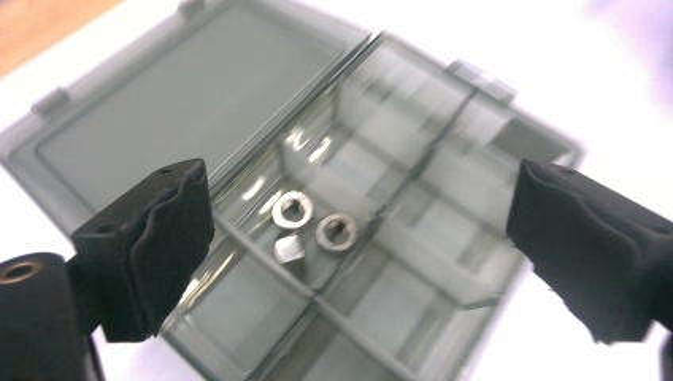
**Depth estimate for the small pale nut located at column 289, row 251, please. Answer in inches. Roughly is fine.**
Roughly 7 in from the viewpoint.

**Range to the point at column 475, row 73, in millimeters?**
251 mm, roughly.

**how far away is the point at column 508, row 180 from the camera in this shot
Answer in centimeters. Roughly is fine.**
21 cm, roughly.

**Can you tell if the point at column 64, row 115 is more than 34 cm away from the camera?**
no

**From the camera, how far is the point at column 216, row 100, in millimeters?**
It's about 225 mm away.

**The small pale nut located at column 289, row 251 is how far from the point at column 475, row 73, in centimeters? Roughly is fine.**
~19 cm

